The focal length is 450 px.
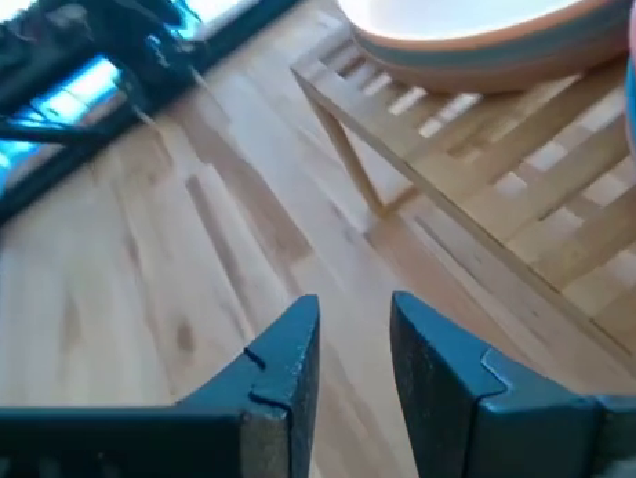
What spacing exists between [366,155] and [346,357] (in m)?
0.22

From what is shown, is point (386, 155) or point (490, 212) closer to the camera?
point (490, 212)

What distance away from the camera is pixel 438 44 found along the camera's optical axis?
19.3 cm

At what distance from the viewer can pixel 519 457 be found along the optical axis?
0.05 meters

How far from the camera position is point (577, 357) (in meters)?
0.29

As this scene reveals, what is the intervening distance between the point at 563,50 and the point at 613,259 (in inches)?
3.41

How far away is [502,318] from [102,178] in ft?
2.00

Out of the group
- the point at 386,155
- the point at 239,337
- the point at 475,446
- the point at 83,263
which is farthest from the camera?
the point at 83,263

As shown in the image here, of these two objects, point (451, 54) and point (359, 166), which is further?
point (359, 166)

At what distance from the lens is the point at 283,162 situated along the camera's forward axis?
0.53m

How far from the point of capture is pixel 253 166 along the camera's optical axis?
0.55 metres

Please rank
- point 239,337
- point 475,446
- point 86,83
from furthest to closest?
1. point 86,83
2. point 239,337
3. point 475,446

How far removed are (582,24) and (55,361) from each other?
1.840ft

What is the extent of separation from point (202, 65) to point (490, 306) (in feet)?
2.03

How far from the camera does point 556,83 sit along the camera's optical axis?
0.20m

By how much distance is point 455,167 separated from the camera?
201mm

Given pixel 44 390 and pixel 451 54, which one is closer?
pixel 451 54

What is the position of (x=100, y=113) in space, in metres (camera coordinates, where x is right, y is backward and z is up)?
(-0.386, -0.780, 0.221)

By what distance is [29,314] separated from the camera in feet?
1.87

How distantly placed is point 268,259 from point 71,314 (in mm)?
270

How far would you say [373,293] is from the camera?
1.248 feet

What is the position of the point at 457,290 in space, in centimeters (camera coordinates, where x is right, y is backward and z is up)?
(10.9, -35.1, -4.0)

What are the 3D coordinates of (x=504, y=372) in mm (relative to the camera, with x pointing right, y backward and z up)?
(28, -67, -20)
